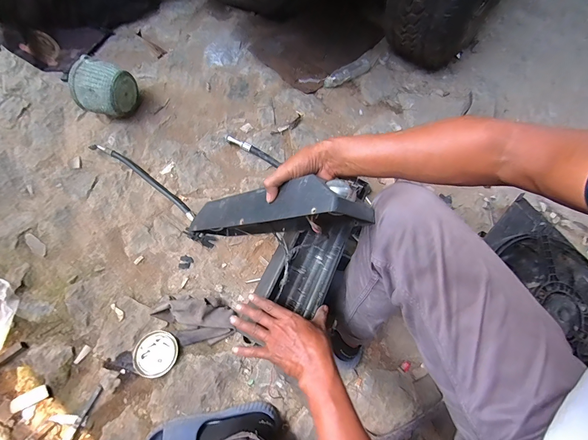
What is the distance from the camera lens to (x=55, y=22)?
1.111m

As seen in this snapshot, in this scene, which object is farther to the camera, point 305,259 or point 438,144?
point 305,259

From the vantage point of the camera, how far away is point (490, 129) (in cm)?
34.7

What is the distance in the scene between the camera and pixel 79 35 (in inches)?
45.74

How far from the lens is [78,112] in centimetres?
106.8

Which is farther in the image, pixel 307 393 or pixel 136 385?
pixel 136 385

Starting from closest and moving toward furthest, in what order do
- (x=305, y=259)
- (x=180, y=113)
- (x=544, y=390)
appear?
(x=544, y=390), (x=305, y=259), (x=180, y=113)

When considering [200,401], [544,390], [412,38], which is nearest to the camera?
[544,390]

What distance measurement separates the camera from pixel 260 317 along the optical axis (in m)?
0.493

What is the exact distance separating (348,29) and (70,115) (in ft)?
3.690

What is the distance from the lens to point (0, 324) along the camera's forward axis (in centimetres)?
75.5

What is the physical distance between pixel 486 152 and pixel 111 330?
35.05 inches

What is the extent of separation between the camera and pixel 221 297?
82.0 centimetres

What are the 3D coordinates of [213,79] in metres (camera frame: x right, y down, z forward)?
(-0.313, -0.547, 1.148)

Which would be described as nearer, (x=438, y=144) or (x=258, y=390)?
(x=438, y=144)

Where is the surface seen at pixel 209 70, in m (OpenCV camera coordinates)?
(-0.332, -0.592, 1.171)

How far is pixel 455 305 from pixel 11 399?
1.004 m

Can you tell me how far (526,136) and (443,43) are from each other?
2.583 feet

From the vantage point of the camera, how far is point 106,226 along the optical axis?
891 mm

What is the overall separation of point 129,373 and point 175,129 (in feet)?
2.550

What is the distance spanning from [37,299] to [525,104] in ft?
5.728

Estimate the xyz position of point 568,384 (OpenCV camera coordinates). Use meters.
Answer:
(0.320, 0.192, 0.344)

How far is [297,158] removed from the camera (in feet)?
1.463
